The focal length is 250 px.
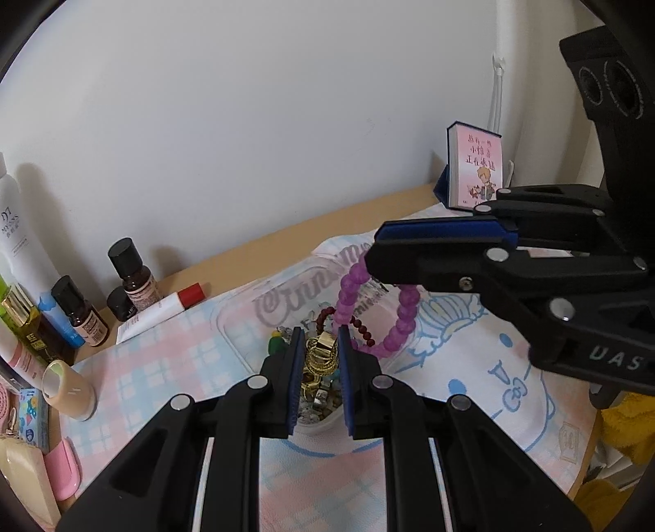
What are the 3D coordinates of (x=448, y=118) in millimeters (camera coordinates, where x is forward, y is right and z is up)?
(423, 270, 338)

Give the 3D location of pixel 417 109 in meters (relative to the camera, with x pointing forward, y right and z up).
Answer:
(0.365, 0.168, 0.298)

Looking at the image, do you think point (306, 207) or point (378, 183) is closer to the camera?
point (306, 207)

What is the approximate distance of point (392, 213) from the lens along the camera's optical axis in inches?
14.77

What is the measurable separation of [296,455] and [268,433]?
0.345 feet

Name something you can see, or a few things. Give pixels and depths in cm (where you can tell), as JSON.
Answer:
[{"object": "purple bead bracelet", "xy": [371, 315]}, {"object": "desk", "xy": [336, 225], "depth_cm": 34.8}, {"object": "red-capped tube", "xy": [164, 311], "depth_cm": 21.4}, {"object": "pastel checked cartoon mat", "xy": [471, 368], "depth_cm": 18.2}, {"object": "clear plastic jewelry tray", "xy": [242, 323]}]

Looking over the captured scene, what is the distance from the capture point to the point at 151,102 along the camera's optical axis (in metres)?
0.157

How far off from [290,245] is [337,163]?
0.469ft

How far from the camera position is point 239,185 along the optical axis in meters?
0.280

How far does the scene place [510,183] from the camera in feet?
1.670

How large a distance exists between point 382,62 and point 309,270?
1.091ft

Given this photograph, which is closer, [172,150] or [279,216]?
[172,150]

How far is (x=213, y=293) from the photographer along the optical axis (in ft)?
0.820

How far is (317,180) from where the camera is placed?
34.2 cm

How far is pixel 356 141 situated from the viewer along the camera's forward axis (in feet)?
1.114

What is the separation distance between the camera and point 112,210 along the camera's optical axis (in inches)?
7.61

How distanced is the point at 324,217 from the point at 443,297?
20.4cm
